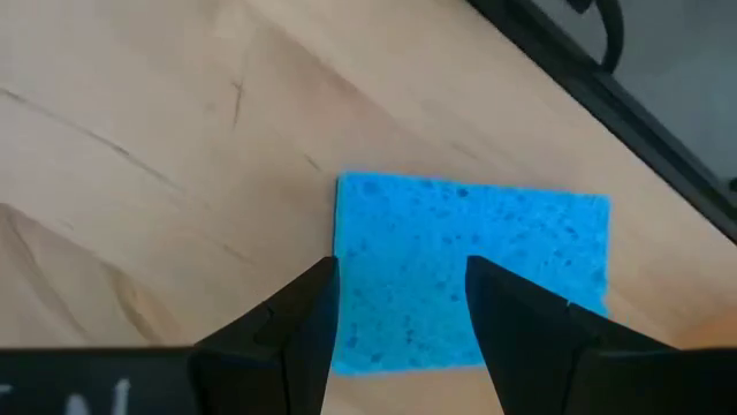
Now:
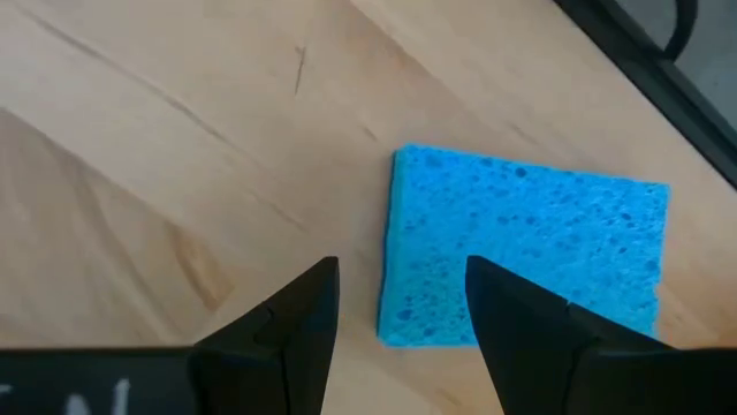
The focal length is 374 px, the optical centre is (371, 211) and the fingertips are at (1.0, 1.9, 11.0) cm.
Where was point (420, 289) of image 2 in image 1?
[366, 315]
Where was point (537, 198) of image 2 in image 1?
[480, 217]
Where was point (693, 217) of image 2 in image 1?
[637, 226]
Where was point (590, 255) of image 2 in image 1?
[537, 269]
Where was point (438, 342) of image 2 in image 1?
[385, 368]
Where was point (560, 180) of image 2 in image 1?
[502, 198]
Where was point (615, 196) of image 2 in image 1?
[557, 210]
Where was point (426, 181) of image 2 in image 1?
[366, 207]
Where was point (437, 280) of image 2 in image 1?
[382, 305]
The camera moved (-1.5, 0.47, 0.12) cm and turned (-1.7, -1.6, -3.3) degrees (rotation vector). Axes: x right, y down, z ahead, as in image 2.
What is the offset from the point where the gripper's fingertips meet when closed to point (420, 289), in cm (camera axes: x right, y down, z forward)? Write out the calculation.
Same point in image 1: (366, 315)
Lens distortion: small
Without the rotation = (366, 315) rotated by (1.7, 1.6, 3.3) degrees = (371, 303)
Shift in x = 371 - 420 = -49 px
Pixels from centre = 371 - 371 = 0 px
Depth = (focal length * move right - pixels from centre * move ahead) / shift = (374 * (-1.5) - 0 * 0.12) / (-49) = (-561 - 0) / (-49) = -561 / (-49) = 11.4 cm
Right of the camera = (x - centre x) * depth / focal length = (420 - 371) * 11.4 / 374 = 1.5 cm
Down from the camera = (y - centre y) * depth / focal length = (289 - 211) * 11.4 / 374 = 2.4 cm
Offset = (right, down, depth) - fingertips = (1.5, 2.4, 11.4) - (1.0, 1.9, 11.0) = (0.5, 0.5, 0.4) cm
If I closed now, would that point be between the fingertips? yes
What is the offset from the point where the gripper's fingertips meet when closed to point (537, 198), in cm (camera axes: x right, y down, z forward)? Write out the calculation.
Same point in image 1: (480, 217)
Lens distortion: small
Without the rotation = (480, 217) rotated by (1.7, 1.6, 3.3) degrees = (491, 213)
Shift in x = 491 - 537 = -46 px
Pixels from centre = 491 - 371 = 120 px
Depth = (focal length * move right - pixels from centre * move ahead) / shift = (374 * (-1.5) - 120 * 0.12) / (-46) = (-561 - 14.4) / (-46) = -575.4 / (-46) = 12.5 cm
Right of the camera = (x - centre x) * depth / focal length = (537 - 371) * 12.5 / 374 = 5.5 cm
Down from the camera = (y - centre y) * depth / focal length = (198 - 211) * 12.5 / 374 = -0.4 cm
Offset = (right, down, depth) - fingertips = (5.5, -0.4, 12.5) - (1.0, 1.9, 11.0) = (4.5, -2.3, 1.5) cm
If I closed now, would that point be between the fingertips? no
